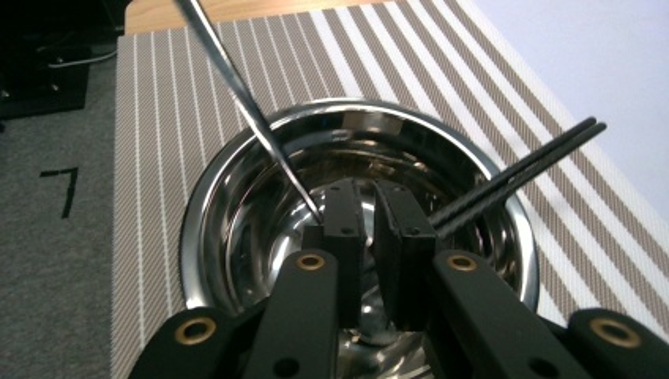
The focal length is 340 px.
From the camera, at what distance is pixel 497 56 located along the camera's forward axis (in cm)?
27.4

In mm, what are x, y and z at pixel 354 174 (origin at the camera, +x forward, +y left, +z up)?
(183, -10, 8)

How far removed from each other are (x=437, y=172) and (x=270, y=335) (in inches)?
5.25

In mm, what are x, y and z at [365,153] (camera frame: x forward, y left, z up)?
(177, -16, 18)

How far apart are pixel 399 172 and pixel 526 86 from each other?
153 millimetres

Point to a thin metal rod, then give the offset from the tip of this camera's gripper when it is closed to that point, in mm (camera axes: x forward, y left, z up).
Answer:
(237,87), offset (38, 53, 53)

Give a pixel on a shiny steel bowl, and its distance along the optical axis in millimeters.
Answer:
(237, 190), 152 millimeters

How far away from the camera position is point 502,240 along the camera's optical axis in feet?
0.459

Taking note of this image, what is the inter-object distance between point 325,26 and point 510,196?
0.212 m

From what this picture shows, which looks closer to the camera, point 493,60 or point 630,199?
point 630,199

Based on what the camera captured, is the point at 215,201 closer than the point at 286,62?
Yes

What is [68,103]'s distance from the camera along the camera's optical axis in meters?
1.081

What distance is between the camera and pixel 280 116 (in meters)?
0.160

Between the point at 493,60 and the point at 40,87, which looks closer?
the point at 493,60

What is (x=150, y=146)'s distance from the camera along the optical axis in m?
0.213

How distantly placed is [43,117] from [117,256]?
1.223 metres

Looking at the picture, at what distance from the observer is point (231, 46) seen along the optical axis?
0.264 metres

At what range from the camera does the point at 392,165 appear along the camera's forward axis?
0.582 ft

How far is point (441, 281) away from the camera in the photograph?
68 mm
